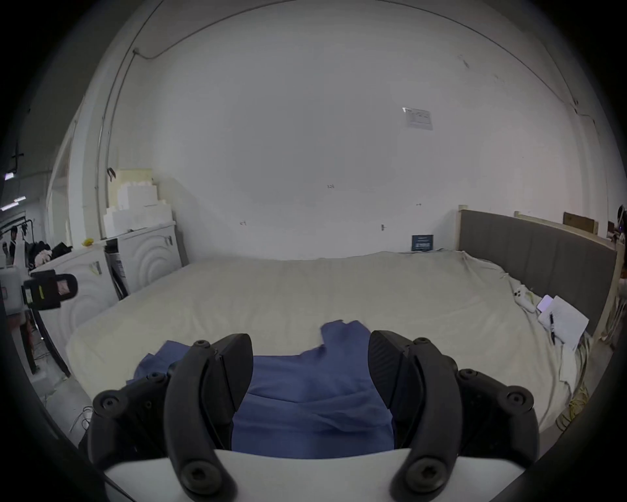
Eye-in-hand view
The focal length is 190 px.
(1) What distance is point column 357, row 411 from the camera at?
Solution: Around 25.1 cm
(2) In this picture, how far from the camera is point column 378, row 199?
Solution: Around 115.0 cm
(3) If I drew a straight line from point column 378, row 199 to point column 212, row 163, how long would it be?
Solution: Around 123.9 cm
